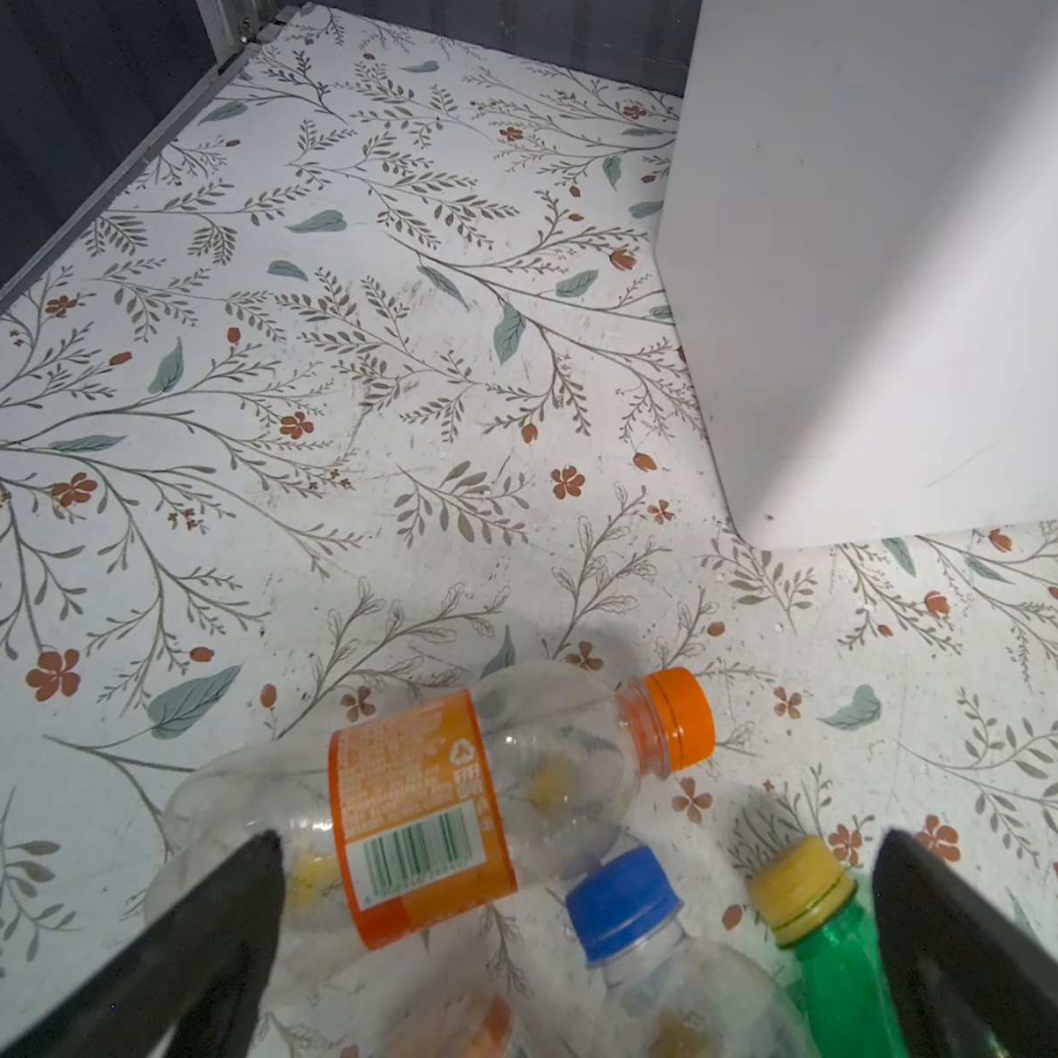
Relative to the green bottle at (x=807, y=901), is steering to the right a move toward or away from it?
Options: toward | away from
toward

To make the blue cap at (x=624, y=901)'s bounding box enclose the green bottle at (x=807, y=901) as well, do you extend it on the left or right side?
Options: right | left
right

